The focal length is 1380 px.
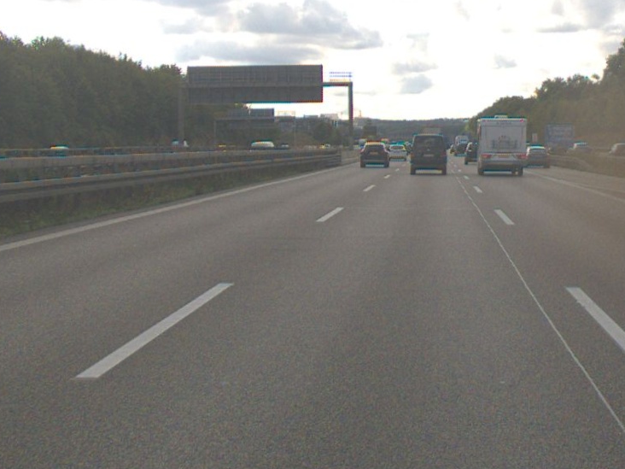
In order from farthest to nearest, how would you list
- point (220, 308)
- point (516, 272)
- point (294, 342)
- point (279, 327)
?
1. point (516, 272)
2. point (220, 308)
3. point (279, 327)
4. point (294, 342)

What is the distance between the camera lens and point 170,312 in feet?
41.4

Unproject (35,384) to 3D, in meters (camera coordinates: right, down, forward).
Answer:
(-1.74, 0.90, 9.08)

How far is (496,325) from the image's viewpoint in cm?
1157

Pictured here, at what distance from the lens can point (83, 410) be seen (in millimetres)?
8222

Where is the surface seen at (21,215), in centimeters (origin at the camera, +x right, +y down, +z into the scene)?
(-528, -35, 2598)

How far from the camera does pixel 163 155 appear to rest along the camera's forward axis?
3914 centimetres

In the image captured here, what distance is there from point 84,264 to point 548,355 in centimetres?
872

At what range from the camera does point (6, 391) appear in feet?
29.1

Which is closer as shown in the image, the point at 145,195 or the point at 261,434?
the point at 261,434

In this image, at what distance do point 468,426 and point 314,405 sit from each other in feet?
3.90

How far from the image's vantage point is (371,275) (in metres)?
15.9

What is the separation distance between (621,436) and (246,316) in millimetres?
5615

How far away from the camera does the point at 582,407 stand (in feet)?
26.4

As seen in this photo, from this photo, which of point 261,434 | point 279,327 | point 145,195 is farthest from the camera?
point 145,195

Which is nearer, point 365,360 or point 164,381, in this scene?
point 164,381

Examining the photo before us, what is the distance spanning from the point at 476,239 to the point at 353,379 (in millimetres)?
12780

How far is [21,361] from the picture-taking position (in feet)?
32.5

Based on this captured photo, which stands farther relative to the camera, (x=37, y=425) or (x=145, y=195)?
(x=145, y=195)

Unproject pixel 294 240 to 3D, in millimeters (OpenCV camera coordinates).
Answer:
(-254, 85, 21278)

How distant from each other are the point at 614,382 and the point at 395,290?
18.5ft

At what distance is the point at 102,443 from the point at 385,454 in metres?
1.49

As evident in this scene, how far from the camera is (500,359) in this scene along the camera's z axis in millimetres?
9834
